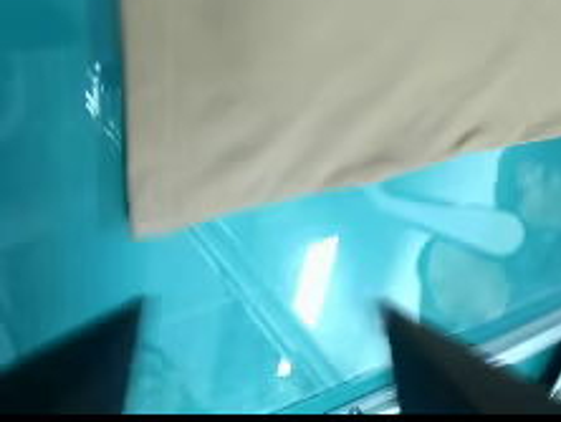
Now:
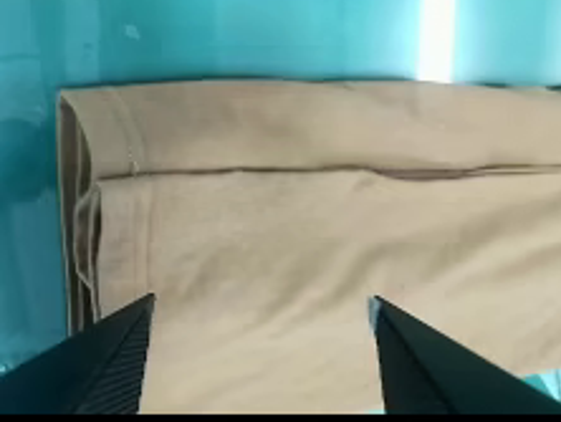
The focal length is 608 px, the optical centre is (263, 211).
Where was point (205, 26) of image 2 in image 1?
out of view
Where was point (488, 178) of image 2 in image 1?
out of view
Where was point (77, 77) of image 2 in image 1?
out of view
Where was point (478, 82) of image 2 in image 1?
out of view
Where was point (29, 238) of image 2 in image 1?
out of view
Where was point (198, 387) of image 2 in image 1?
out of view
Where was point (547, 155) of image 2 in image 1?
out of view
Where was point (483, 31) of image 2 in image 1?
out of view
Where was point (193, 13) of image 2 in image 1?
out of view
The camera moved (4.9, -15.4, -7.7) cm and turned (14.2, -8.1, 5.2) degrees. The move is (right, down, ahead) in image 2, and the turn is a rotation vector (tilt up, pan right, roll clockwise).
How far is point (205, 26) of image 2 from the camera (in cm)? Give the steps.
Same point in image 1: out of view, so can't triangulate
Depth ≈ 25.3 cm
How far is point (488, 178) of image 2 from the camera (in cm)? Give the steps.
Same point in image 1: out of view, so can't triangulate
Depth ≈ 32.8 cm
